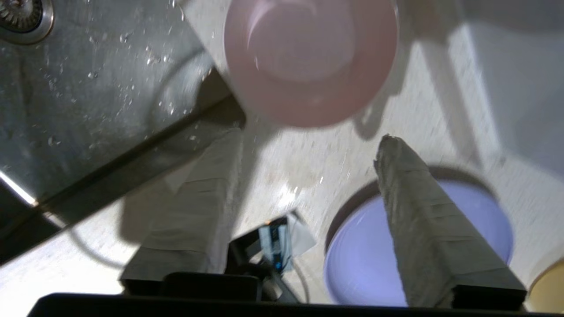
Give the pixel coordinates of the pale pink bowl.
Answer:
(310, 59)

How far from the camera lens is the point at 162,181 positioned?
277mm

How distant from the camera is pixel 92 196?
0.484 m

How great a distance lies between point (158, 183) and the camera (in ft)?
0.908
